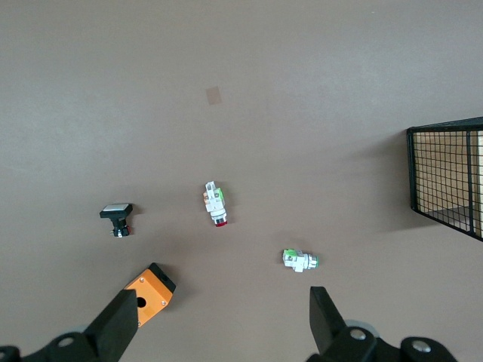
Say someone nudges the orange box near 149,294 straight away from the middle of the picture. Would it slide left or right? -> left
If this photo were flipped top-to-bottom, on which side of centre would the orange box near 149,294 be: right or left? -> left
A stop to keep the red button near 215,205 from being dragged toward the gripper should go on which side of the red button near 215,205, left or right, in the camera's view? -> right
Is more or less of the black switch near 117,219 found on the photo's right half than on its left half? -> less
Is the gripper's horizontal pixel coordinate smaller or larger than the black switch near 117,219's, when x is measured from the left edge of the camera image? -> larger
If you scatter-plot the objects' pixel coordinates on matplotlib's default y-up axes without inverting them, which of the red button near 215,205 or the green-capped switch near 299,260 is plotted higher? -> the green-capped switch
